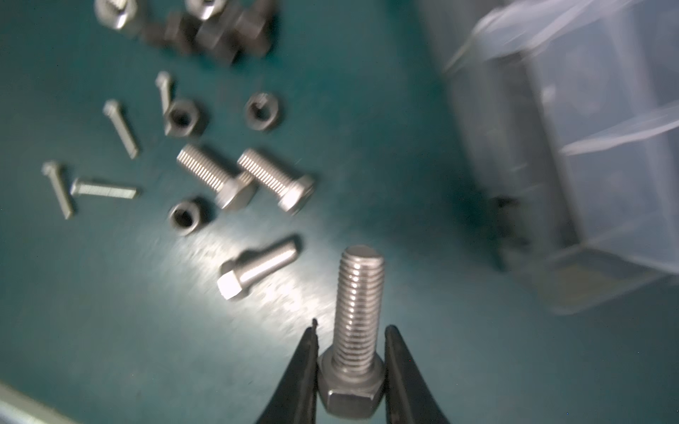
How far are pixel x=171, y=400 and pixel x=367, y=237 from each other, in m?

0.188 m

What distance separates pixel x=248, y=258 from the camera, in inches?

6.9 in

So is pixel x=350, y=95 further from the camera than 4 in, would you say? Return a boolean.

true

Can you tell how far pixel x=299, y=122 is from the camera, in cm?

17.1 cm

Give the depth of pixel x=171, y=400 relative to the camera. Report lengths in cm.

17.9 cm

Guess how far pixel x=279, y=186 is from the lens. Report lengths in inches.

6.3 in

